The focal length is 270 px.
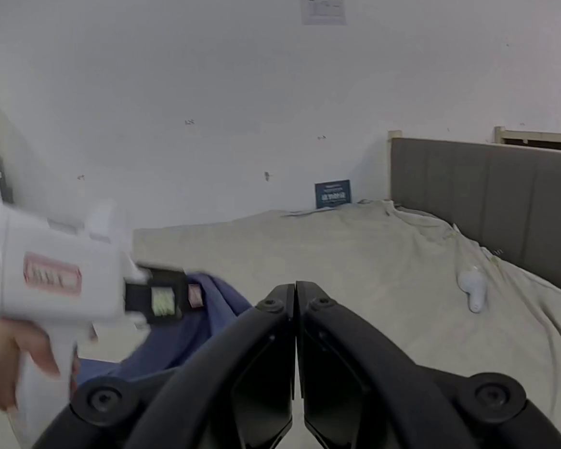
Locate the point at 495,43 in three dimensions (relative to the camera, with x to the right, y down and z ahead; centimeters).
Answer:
(135.5, -105.9, 107.9)

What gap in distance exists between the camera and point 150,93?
1.079 metres

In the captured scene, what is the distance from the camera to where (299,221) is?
1.112m

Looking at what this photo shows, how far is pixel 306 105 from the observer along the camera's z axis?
45.54 inches

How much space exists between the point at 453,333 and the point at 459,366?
0.269ft

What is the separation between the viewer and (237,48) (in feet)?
3.428

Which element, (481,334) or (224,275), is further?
(224,275)

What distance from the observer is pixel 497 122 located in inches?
49.41

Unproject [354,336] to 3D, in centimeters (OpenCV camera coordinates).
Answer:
(2.0, 3.3, 7.4)

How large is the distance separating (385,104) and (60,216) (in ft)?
6.035

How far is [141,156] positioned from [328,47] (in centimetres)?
102.9

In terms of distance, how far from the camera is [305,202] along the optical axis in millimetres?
1301

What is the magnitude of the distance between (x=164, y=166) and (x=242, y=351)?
4.185ft

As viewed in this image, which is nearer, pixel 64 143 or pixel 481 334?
pixel 481 334

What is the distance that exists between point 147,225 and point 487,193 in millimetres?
1385

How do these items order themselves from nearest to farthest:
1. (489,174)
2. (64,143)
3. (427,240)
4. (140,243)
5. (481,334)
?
1. (481,334)
2. (489,174)
3. (427,240)
4. (140,243)
5. (64,143)

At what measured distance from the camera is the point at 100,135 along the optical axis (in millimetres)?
1119

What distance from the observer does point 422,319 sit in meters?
0.479

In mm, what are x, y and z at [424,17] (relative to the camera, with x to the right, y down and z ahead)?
(775, -1071, 1024)

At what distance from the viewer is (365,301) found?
1.847ft

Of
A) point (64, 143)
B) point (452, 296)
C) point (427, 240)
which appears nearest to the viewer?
point (452, 296)

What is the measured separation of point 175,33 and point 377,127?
1083mm

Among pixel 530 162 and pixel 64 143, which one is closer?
pixel 530 162
